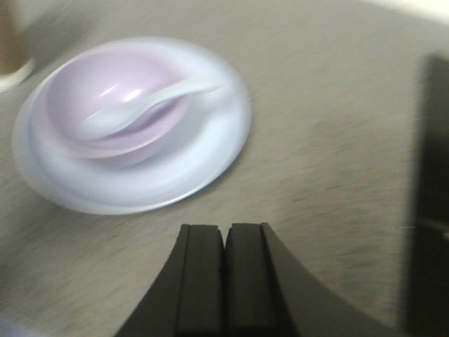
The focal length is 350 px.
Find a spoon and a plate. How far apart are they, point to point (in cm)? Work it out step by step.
Spoon: pixel (109, 119), depth ≈ 37.2 cm
Plate: pixel (209, 137), depth ≈ 37.6 cm
Gap in the image plane ≈ 10.8 cm
Depth gap = 37.6 - 37.2 = 0.4 cm
Distance = √(gap in the image plane² + depth gap²) = √(10.8² + 0.4²) = 10.8 cm
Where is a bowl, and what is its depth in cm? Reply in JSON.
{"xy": [117, 73], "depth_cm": 38.0}
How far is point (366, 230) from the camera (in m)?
0.33
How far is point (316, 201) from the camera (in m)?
0.35
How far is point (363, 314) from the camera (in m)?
0.07
